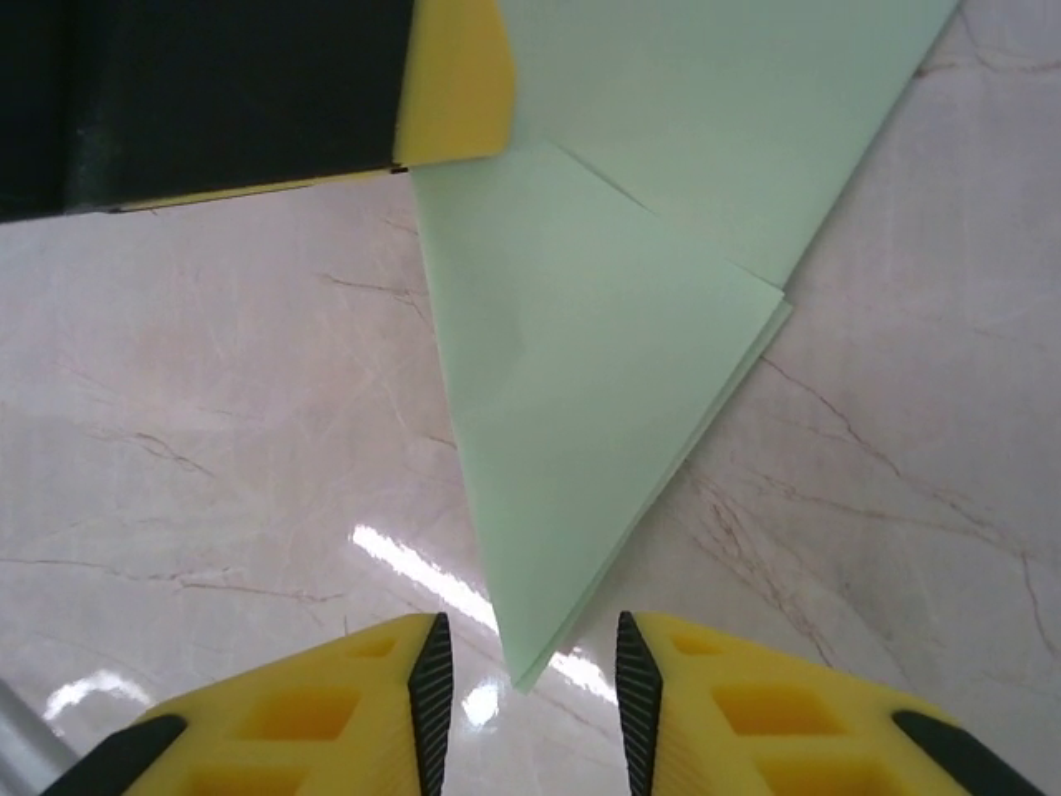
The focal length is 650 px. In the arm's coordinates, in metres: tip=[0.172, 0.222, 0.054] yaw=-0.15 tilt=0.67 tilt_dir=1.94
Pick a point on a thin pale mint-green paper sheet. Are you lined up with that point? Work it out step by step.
Thin pale mint-green paper sheet: pixel (731, 115)
Where the gripper would land if lowered vertically: (611, 591)
Gap right in the picture ≈ 0.029 m
Gap up in the picture ≈ 0.097 m
Picture right, in the arm's axes = (cos(yaw), sin(yaw)) = (cos(-0.15), sin(-0.15)) = (0.989, -0.149)
Picture up, in the arm's axes = (-sin(yaw), cos(yaw)) = (0.149, 0.989)
Move = gap right · picture right + gap up · picture up = 0.029 · (0.989, -0.149) + 0.097 · (0.149, 0.989) = (0.043, 0.092) m
New position = tip + move = (0.172, 0.222) + (0.043, 0.092) = (0.215, 0.314) m
Distance to move = √(0.043² + 0.092²) = 0.102 m
Lined up (within 0.02 m)? 0.102 ≥ 0.02, so no
